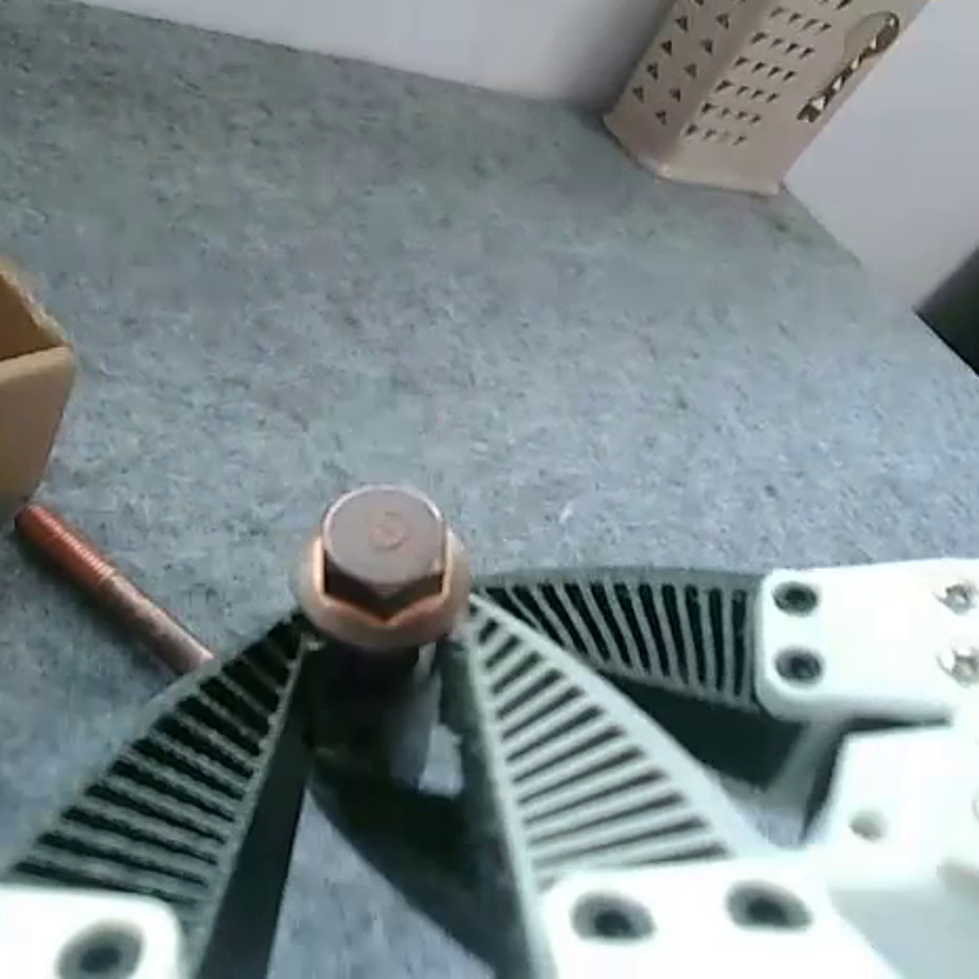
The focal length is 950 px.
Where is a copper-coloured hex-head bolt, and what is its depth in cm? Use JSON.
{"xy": [382, 573], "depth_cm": 10.3}
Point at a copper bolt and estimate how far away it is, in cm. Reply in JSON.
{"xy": [81, 563], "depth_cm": 23.6}
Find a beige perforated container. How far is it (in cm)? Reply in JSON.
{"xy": [761, 51], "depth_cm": 58.3}
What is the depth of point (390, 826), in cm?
12.6
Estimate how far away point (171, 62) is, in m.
0.44
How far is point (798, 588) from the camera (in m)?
0.14
